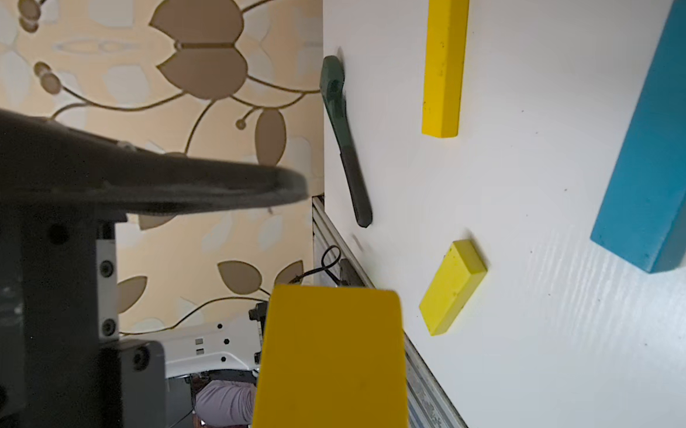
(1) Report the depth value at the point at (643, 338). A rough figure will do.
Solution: 7 inches.
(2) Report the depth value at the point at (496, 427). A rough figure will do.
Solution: 11 inches.
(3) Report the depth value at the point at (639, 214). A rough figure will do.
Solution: 6 inches.
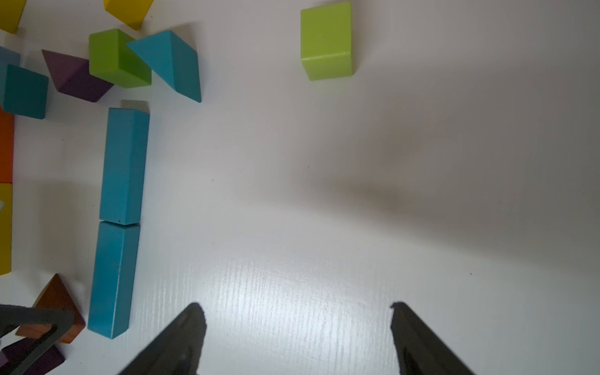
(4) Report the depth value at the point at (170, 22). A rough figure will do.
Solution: 8 inches.
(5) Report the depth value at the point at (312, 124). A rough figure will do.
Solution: 7 inches.
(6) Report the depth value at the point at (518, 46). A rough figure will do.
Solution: 6 inches.
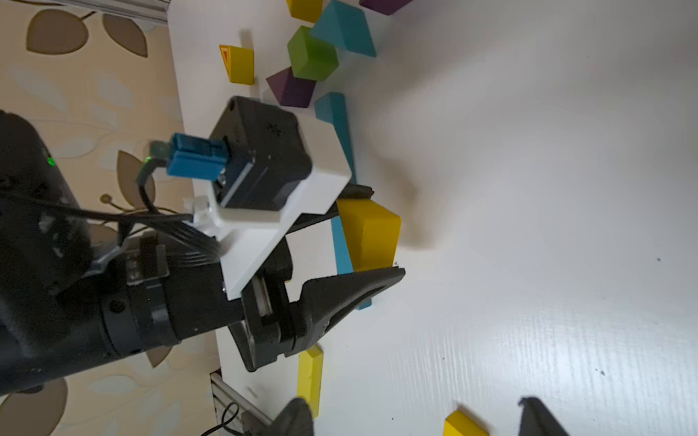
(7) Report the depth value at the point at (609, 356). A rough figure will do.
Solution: 6 inches.
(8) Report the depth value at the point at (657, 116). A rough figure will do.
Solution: 5 inches.
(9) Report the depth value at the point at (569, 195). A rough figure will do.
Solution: 7 inches.
